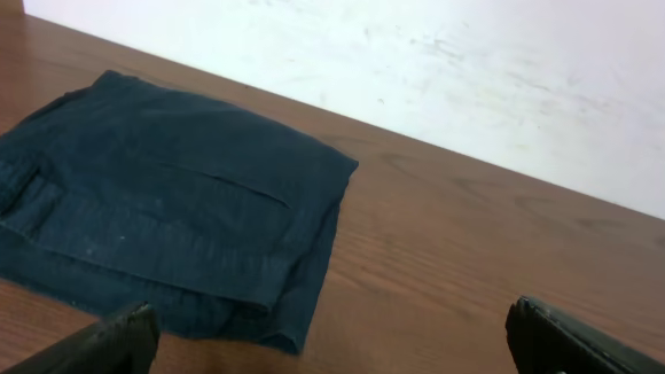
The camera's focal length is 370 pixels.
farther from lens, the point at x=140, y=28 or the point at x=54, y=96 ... The point at x=140, y=28.
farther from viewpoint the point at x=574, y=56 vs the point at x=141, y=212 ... The point at x=574, y=56.
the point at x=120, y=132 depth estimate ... 0.30m.
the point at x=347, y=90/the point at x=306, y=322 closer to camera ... The point at x=306, y=322.
